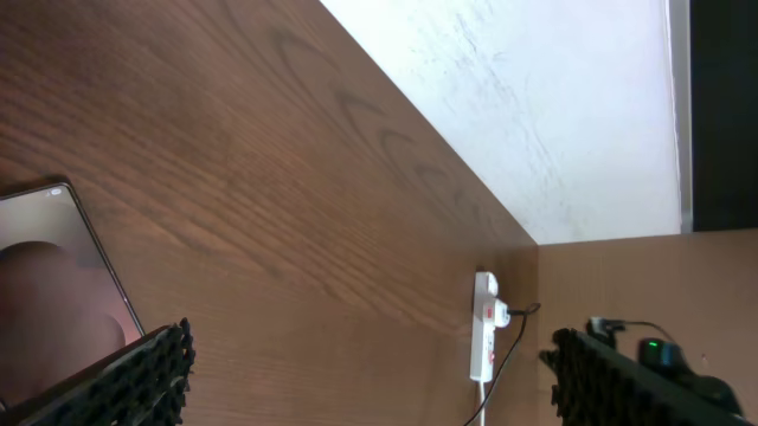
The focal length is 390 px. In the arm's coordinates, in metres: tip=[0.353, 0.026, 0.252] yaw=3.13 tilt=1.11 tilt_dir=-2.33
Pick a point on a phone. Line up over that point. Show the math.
Phone: at (69, 323)
Going straight down, the gripper lands at: (53, 323)
Gap right in the picture ~ 0.008 m
Gap up in the picture ~ 0.000 m
Picture right, in the arm's axes = (cos(yaw), sin(yaw)) = (cos(3.13), sin(3.13)) = (-1.000, 0.012)
Picture up, in the arm's axes = (-sin(yaw), cos(yaw)) = (-0.012, -1.000)
Move = gap right * picture right + gap up * picture up = 0.008 * (-1.000, 0.012) + 0.000 * (-0.012, -1.000) = (-0.008, 0.000) m
Goal = tip + move = (0.353, 0.026) + (-0.008, 0.000) = (0.345, 0.026) m
Length of the move = sqrt((-0.008)**2 + 0.000**2) = 0.008 m
Already lined up (within 0.02 m)? 0.008 < 0.02, so yes
